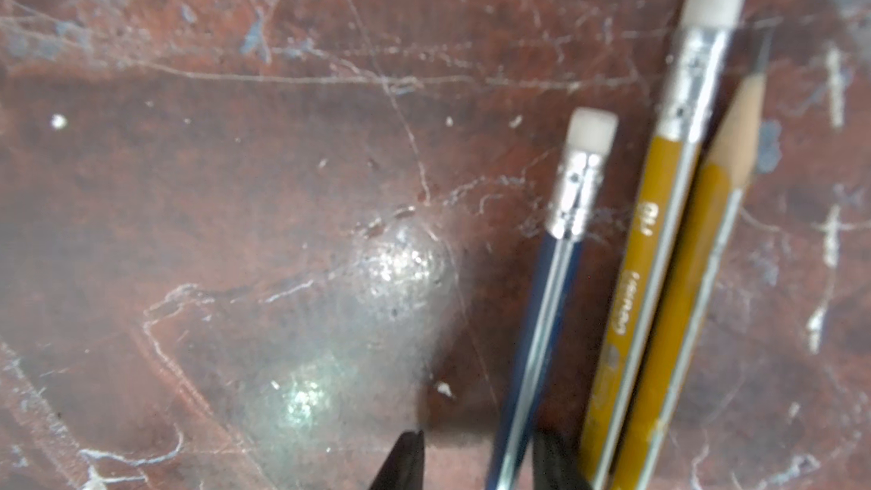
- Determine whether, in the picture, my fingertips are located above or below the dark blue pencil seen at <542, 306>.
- The fingertips appear below the dark blue pencil seen at <542, 306> in the picture.
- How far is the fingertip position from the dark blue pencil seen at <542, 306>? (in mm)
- The gap between the jaw tips and the dark blue pencil seen at <542, 306> is about 40 mm.
